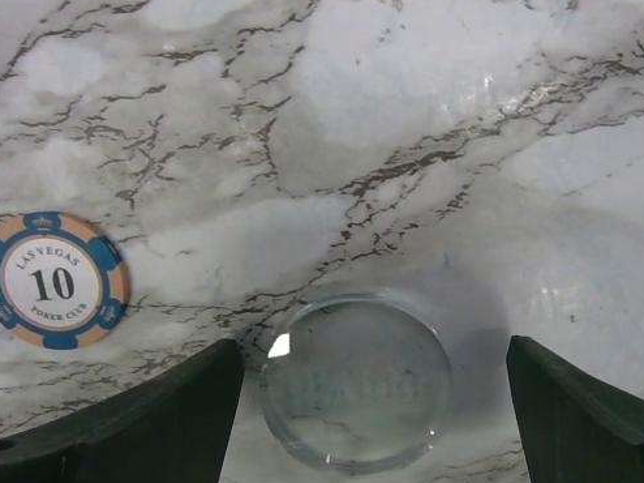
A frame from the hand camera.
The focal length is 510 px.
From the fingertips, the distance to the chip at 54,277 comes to 0.094 m.
